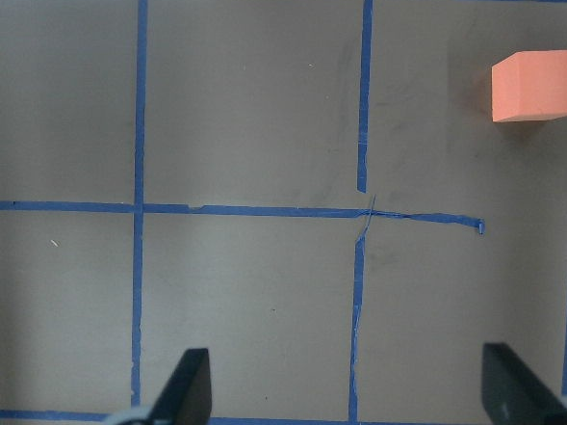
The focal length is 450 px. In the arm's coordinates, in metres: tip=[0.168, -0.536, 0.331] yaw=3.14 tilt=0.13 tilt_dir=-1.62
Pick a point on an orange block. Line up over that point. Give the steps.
Orange block: pixel (535, 83)
Going straight down, the gripper lands at: (322, 253)
Offset right in the picture ≈ 0.207 m
Offset up in the picture ≈ 0.165 m
Picture right, in the arm's axes = (cos(yaw), sin(yaw)) = (cos(3.14), sin(3.14)) = (-1.000, 0.002)
Picture up, in the arm's axes = (-sin(yaw), cos(yaw)) = (-0.002, -1.000)
Move = offset right * picture right + offset up * picture up = 0.207 * (-1.000, 0.002) + 0.165 * (-0.002, -1.000) = (-0.207, -0.165) m
New position = tip + move = (0.168, -0.536) + (-0.207, -0.165) = (-0.039, -0.701) m
Distance to move = sqrt((-0.207)^2 + (-0.165)^2) = 0.265 m
Lined up already (within 0.02 m)? 0.265 >= 0.02, so no
